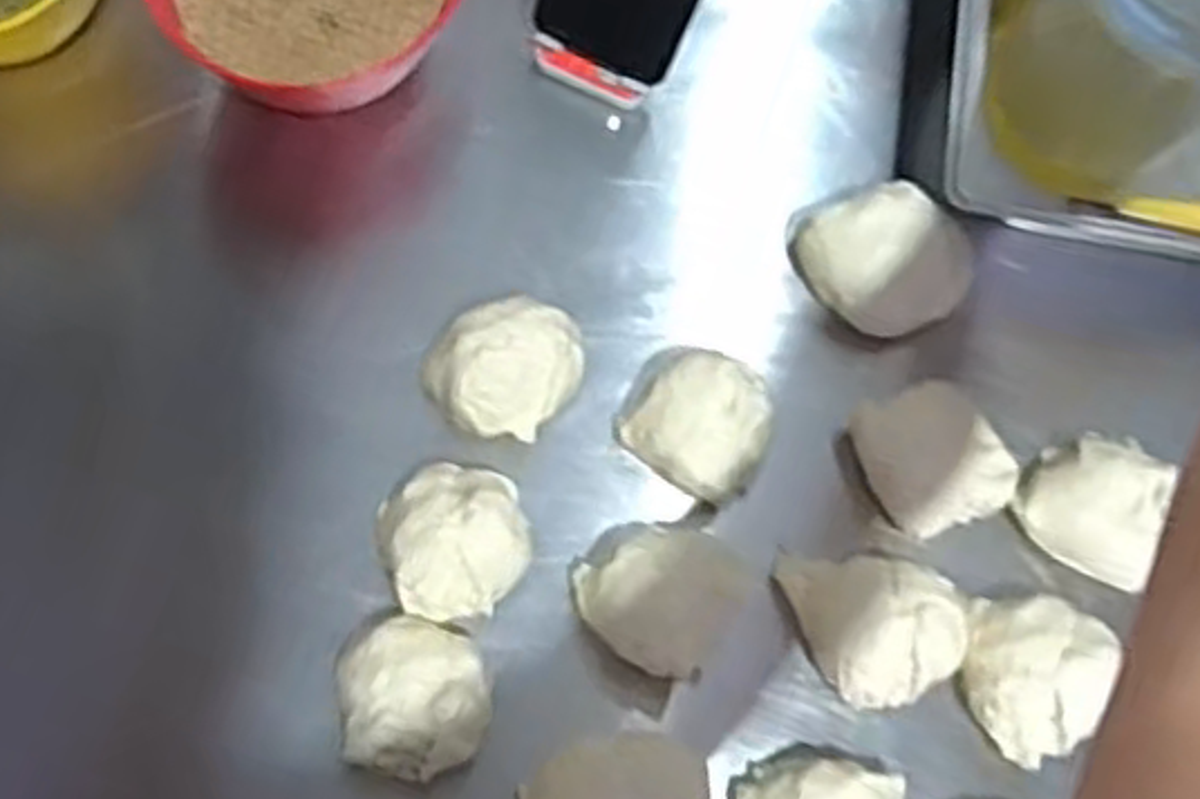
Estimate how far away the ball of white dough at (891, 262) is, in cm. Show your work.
Edges: (788, 258), (973, 258)
Physical span: about 9.1 cm
Apparent span = 973 - 788 = 185 px
Focal length: about 1300 px
Depth = focal length * physical span / apparent span = 1300 * 9.1 / 185 = 63.9 cm
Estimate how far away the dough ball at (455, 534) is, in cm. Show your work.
Edges: (452, 463), (453, 627)
Physical span: about 7.7 cm
Apparent span = sqrt((453 - 452)^2 + (627 - 463)^2) = 164 px
Depth = focal length * physical span / apparent span = 1300 * 7.7 / 164 = 61.0 cm
